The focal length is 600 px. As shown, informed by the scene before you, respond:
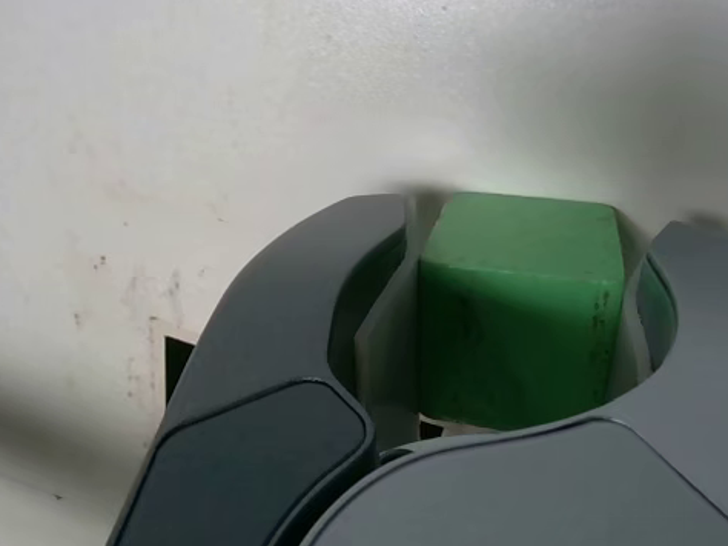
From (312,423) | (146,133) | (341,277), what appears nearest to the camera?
(312,423)

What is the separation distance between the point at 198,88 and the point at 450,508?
0.431 ft

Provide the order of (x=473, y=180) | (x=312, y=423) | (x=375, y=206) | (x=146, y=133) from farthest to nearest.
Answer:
(x=146, y=133)
(x=473, y=180)
(x=375, y=206)
(x=312, y=423)

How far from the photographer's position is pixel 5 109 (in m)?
0.180

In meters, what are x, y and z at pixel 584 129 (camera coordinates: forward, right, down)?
(0.131, 0.049, -0.032)

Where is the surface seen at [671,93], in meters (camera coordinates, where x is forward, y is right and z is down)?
(0.122, 0.065, -0.038)

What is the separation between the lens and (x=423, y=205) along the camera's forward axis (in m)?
0.152

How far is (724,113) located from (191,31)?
124 millimetres

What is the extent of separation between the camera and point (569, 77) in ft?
0.417

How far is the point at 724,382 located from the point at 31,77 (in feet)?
0.600

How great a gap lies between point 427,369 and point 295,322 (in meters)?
0.041

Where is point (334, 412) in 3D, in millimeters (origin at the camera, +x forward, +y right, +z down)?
(72, -3, 17)

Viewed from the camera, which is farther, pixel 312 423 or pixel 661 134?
pixel 661 134

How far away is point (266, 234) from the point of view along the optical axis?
0.564 feet

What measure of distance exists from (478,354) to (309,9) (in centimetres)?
8.7

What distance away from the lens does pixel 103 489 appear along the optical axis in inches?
10.27

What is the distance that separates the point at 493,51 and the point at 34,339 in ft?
0.633

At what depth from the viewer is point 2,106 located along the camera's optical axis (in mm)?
179

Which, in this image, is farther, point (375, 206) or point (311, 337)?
point (375, 206)

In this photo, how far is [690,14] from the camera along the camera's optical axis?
0.375 ft

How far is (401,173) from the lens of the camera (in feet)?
0.493

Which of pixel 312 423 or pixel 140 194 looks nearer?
pixel 312 423

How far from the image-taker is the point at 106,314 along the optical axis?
0.209 meters
